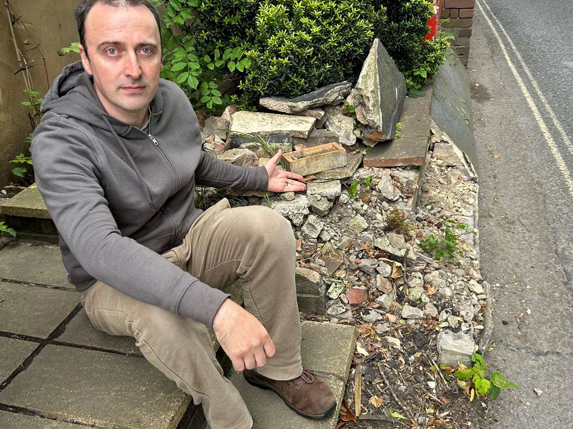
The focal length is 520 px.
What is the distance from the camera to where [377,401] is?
253cm

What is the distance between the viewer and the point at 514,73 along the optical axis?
746 cm

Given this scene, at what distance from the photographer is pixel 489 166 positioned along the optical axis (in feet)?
16.3

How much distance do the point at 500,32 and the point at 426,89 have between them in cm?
531

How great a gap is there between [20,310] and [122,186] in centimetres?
107

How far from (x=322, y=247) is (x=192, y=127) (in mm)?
1213

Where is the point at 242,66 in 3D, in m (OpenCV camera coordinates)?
(-0.34, -1.15, 4.08)

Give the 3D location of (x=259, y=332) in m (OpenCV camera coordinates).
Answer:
(-0.09, 0.40, 1.77)

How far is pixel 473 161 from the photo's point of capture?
4.70 metres

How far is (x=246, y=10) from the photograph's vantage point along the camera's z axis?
4119mm

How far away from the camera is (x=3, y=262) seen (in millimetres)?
2985

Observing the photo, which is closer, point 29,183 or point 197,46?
point 29,183

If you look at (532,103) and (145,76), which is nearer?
(145,76)

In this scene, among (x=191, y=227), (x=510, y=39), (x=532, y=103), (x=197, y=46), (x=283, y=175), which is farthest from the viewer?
(x=510, y=39)

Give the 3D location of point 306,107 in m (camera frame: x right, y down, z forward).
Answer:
(0.15, -0.83, 4.07)

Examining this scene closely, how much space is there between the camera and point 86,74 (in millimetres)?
2147

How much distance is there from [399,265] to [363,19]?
90.4 inches

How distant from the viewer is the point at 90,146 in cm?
195

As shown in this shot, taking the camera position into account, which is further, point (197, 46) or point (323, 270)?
point (197, 46)

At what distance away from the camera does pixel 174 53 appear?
3.91m

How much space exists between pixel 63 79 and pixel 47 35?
1.97m

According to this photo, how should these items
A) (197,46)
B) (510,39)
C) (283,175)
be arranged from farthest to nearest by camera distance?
1. (510,39)
2. (197,46)
3. (283,175)

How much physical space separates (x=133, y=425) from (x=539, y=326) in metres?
2.33
